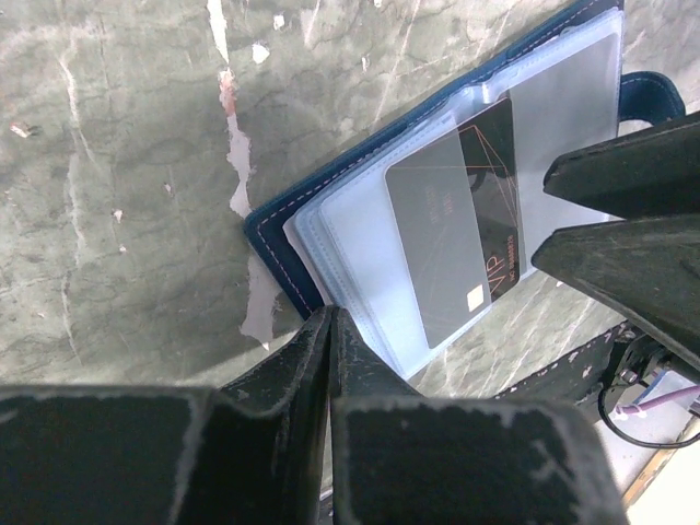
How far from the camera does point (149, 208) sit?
0.352 feet

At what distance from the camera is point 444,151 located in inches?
5.38

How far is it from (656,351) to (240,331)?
363 mm

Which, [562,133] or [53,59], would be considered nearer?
[53,59]

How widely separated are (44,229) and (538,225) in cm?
17.0

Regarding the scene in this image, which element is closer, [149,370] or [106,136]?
[106,136]

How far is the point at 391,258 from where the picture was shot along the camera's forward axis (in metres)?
0.144

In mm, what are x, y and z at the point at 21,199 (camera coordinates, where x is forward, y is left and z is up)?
(93, 72, 14)

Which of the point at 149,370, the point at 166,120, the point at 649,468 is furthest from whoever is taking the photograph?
the point at 649,468

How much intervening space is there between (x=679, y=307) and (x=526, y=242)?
6.7cm

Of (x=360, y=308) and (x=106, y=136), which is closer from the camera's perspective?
(x=106, y=136)

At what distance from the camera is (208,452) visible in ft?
0.102

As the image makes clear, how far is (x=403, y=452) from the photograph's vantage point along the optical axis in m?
0.031

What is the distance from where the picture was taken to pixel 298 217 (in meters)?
0.123

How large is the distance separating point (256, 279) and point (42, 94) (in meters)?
0.070

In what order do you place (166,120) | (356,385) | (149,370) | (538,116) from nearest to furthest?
(356,385) < (166,120) < (149,370) < (538,116)

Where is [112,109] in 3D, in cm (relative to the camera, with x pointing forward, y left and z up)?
(9.4, 5.2, 3.4)

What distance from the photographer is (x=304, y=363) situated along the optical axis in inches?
3.68

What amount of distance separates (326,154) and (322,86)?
19 millimetres

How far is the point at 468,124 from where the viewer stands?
137mm

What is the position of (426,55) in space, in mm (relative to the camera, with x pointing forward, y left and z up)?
(128, -23, 63)

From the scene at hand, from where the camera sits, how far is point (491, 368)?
242 mm
